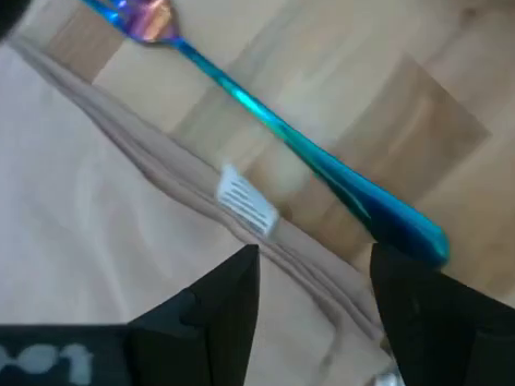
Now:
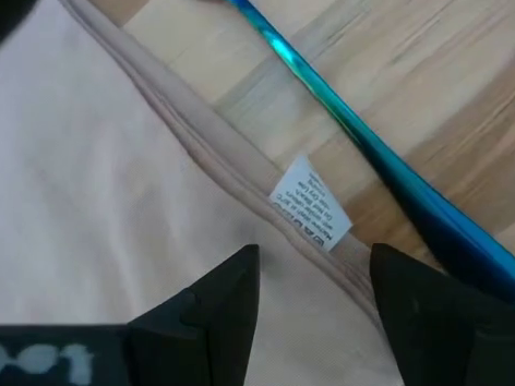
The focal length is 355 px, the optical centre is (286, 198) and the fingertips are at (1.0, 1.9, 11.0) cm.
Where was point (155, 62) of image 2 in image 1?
[118, 106]
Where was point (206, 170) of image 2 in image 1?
[160, 186]
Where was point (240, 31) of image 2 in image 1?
[183, 69]
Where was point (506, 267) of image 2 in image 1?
[428, 231]
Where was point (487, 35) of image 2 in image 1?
[381, 42]
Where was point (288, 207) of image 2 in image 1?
[229, 204]
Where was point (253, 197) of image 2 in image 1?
[202, 202]
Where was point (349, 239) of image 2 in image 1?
[283, 224]
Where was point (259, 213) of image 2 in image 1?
[206, 213]
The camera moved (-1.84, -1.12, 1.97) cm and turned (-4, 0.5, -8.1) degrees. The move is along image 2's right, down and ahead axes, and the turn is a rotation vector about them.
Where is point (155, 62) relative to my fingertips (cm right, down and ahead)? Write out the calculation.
Match in image 1: (118, 106)
Lens distortion: small
With the camera's turn undone = (118, 106) rotated by (4, -0.5, 8.1) degrees = (127, 55)
Shift in x = 127 - 155 = -28 px
Pixels from centre = 127 - 286 = -159 px
Depth = (focal length × move right - pixels from centre × move ahead) / shift = (355 × (-1.84) - (-159) × 1.97) / (-28) = (-653.2 - (-313.23)) / (-28) = -339.97 / (-28) = 12.1 cm
Right of the camera = (x - centre x) × depth / focal length = (155 - 286) × 12.1 / 355 = -4.5 cm
Down from the camera = (y - centre y) × depth / focal length = (62 - 198) × 12.1 / 355 = -4.6 cm
Offset = (right, down, depth) - fingertips = (-4.5, -4.6, 12.1) - (1.0, 1.9, 11.0) = (-5.5, -6.5, 1.1) cm
Between the fingers? no
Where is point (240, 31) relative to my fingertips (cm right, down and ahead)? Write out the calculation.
Match in image 1: (183, 69)
Lens distortion: small
With the camera's turn undone = (183, 69) rotated by (4, -0.5, 8.1) degrees = (198, 26)
Shift in x = 198 - 240 = -42 px
Pixels from centre = 198 - 286 = -88 px
Depth = (focal length × move right - pixels from centre × move ahead) / shift = (355 × (-1.84) - (-88) × 1.97) / (-42) = (-653.2 - (-173.36)) / (-42) = -479.84 / (-42) = 11.4 cm
Right of the camera = (x - centre x) × depth / focal length = (240 - 286) × 11.4 / 355 = -1.5 cm
Down from the camera = (y - centre y) × depth / focal length = (31 - 198) × 11.4 / 355 = -5.4 cm
Offset = (right, down, depth) - fingertips = (-1.5, -5.4, 11.4) - (1.0, 1.9, 11.0) = (-2.5, -7.3, 0.4) cm
Between the fingers? no
